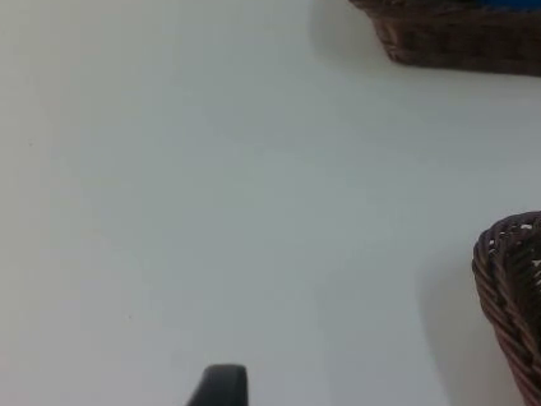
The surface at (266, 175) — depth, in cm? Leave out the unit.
53.8
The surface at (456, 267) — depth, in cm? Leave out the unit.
48.1
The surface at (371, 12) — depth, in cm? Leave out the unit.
54.7
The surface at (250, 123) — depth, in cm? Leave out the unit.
57.2
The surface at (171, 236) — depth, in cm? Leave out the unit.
50.6
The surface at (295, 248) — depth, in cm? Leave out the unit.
49.6
